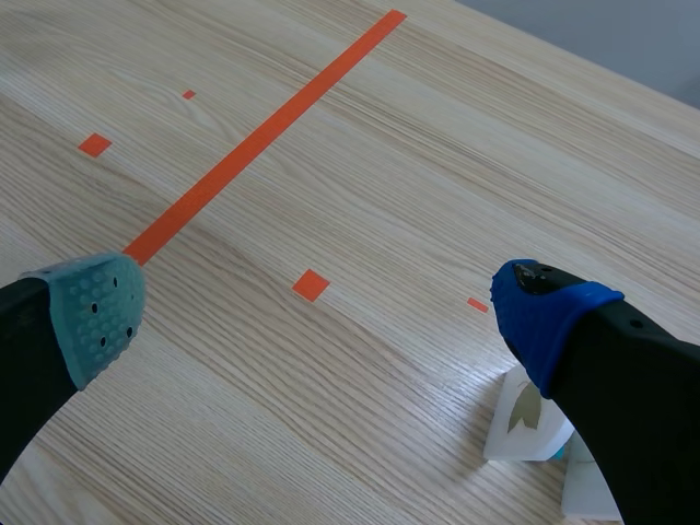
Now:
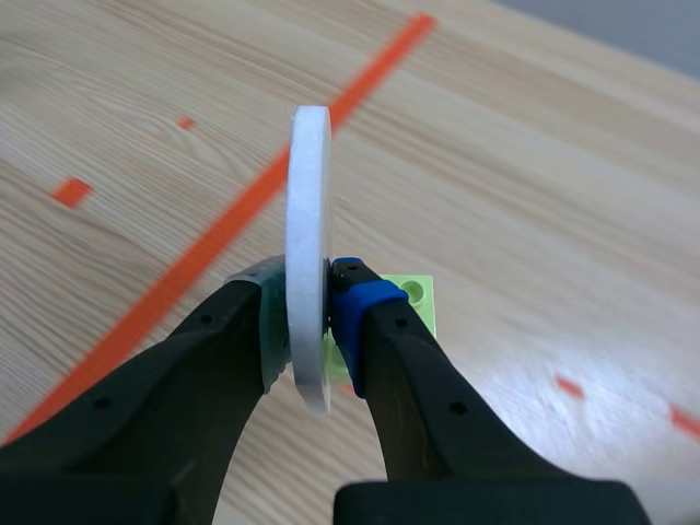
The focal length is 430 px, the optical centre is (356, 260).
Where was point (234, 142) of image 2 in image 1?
[228, 111]
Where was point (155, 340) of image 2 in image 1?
[161, 258]
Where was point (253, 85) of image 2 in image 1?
[245, 66]
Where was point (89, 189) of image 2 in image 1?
[109, 144]
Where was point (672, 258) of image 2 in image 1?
[578, 217]
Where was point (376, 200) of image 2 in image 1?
[341, 162]
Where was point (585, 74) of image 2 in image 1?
[528, 67]
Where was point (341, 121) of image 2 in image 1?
[318, 99]
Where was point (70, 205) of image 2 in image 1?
[94, 155]
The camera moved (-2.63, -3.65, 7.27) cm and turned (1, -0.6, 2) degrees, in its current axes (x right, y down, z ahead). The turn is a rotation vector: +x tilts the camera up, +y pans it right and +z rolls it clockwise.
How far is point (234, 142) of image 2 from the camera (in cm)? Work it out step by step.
In image 1: (228, 111)
Lens distortion: small
With the camera's turn undone = (228, 111) rotated by (-1, 0.6, -2) degrees = (229, 124)
Shift in y = 124 − 142 = -18 px
Pixels from centre = 124 − 260 = -136 px
Depth = (focal length × move down − pixels from centre × move ahead) ÷ shift = (430 × (-3.65) − (-136) × 7.27) ÷ (-18) = (-1569.5 − (-988.72)) ÷ (-18) = -580.78 ÷ (-18) = 32.3 cm
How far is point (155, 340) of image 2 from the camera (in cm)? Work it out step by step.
In image 1: (161, 258)
Lens distortion: small
With the camera's turn undone = (161, 258) rotated by (-1, 0.6, -2) degrees = (167, 272)
Shift in y = 272 − 340 = -68 px
Pixels from centre = 272 − 260 = 12 px
Depth = (focal length × move down − pixels from centre × move ahead) ÷ shift = (430 × (-3.65) − 12 × 7.27) ÷ (-68) = (-1569.5 − 87.24) ÷ (-68) = -1656.74 ÷ (-68) = 24.4 cm
